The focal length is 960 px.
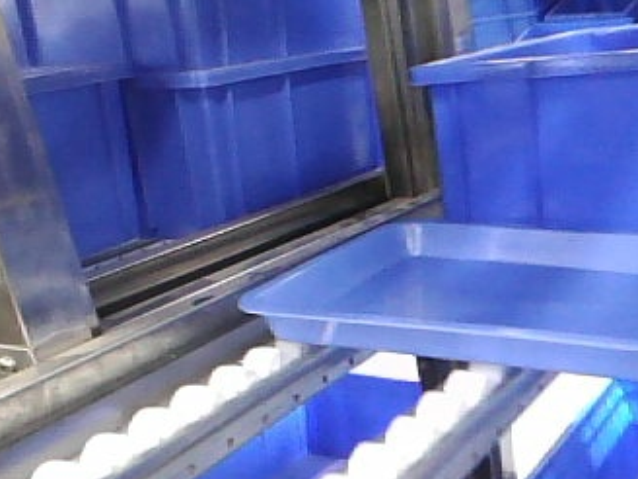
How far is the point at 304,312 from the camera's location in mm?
662

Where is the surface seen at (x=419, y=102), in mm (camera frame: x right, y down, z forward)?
(104, -141, 999)

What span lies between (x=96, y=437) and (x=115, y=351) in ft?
0.33

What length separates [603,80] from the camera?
0.73 metres

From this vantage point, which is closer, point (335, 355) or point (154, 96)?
point (335, 355)

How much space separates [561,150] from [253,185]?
327 mm

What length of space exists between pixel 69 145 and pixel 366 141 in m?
0.31

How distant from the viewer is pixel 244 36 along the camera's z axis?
0.95 meters

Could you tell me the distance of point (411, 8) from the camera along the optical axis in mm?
981

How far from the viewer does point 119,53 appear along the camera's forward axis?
0.96 m

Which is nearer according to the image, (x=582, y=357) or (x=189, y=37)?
(x=582, y=357)

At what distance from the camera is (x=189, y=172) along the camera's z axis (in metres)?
0.95

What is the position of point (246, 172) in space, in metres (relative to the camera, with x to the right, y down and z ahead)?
(-0.071, -0.065, 0.960)

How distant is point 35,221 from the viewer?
620 millimetres

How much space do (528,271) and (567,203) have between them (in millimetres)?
71

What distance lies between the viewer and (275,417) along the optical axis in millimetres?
630

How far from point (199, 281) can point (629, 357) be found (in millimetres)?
392

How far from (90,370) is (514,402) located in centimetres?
26.6

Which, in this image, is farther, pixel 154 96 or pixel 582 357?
pixel 154 96

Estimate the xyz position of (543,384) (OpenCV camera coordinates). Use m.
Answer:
(0.145, 0.093, 0.609)

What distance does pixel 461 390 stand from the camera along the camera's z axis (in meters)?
0.57
